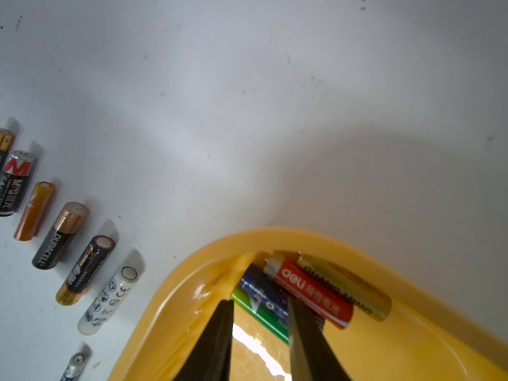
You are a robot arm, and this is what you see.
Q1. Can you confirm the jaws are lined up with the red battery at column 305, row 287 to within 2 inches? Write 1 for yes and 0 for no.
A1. 1

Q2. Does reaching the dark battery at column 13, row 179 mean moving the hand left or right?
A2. Left.

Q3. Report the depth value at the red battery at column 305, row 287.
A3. About 4.2 inches.

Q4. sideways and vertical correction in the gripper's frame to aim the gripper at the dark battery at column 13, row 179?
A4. 6.9 inches left / 1.0 inches up.

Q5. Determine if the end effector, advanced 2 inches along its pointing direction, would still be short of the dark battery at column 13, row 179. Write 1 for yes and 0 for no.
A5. 1

